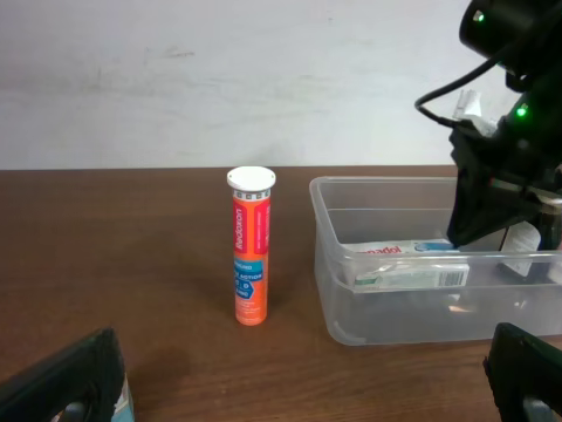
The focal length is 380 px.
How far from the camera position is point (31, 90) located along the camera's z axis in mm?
540

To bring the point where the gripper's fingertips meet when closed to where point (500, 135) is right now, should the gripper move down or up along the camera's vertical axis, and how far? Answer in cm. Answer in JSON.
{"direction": "up", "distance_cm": 9.6}

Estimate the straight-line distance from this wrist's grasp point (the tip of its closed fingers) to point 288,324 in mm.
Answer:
247

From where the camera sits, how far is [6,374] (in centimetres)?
28.4

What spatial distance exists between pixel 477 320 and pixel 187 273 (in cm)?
27.3

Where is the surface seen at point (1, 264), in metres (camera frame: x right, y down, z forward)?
(-0.274, 0.052, 0.392)

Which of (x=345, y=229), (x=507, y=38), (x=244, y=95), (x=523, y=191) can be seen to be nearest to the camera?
(x=507, y=38)

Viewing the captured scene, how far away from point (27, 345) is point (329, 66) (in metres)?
0.503

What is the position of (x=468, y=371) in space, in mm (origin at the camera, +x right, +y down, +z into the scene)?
(151, 129, 293)

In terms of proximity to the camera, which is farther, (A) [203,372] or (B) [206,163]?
(B) [206,163]

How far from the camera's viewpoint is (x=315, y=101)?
0.600 m

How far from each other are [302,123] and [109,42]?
29.3 cm

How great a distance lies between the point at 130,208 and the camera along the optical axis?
49.9cm

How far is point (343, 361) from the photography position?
29.9cm

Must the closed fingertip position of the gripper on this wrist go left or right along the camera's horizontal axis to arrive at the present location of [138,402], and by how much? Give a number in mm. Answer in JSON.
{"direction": "left", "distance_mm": 103}

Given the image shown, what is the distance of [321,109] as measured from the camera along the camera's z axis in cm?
60.8

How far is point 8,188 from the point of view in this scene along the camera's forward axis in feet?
1.746

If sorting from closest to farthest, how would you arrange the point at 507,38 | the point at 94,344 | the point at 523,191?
the point at 94,344 → the point at 507,38 → the point at 523,191

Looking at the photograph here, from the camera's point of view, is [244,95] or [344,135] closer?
[244,95]

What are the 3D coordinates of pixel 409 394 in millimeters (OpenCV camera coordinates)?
(95, 136, 274)

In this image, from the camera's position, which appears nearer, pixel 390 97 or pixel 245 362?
pixel 245 362

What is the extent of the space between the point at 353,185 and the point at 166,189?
0.293 meters

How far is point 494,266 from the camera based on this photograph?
0.276 metres

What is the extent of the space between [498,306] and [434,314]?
55 millimetres

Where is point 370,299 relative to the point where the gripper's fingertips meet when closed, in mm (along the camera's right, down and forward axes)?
(63, 34, 192)

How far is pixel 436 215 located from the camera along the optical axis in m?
0.394

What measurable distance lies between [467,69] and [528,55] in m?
0.382
